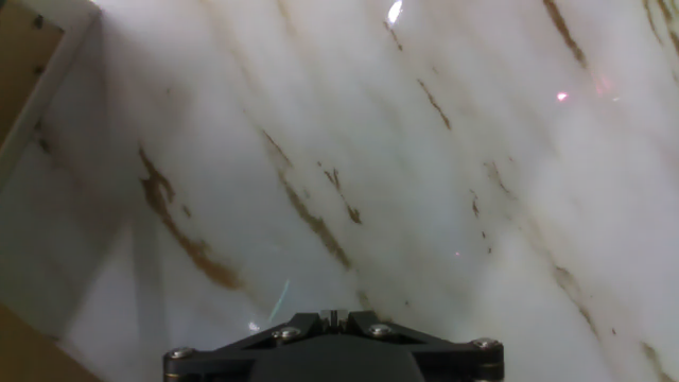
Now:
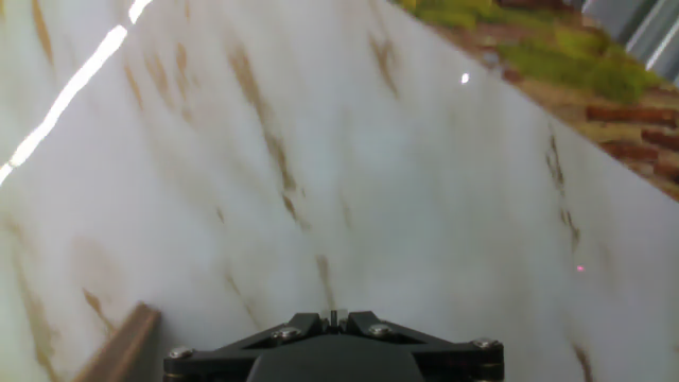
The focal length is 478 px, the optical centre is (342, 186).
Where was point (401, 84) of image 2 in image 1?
out of view
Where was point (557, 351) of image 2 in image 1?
out of view
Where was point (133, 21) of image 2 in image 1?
out of view
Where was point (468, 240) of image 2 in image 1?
out of view
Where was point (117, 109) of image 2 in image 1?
out of view
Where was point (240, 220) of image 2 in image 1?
out of view
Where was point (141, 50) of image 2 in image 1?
out of view
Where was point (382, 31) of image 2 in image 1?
out of view
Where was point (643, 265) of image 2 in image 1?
out of view
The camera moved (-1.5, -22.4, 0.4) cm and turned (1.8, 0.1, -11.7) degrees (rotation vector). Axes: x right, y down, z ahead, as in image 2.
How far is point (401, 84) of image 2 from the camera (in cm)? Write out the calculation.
Same point in image 1: out of view, so can't triangulate
Depth by eye ≈ 32.9 cm
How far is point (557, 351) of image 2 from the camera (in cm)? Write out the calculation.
Same point in image 1: out of view, so can't triangulate
Depth by eye ≈ 31.3 cm
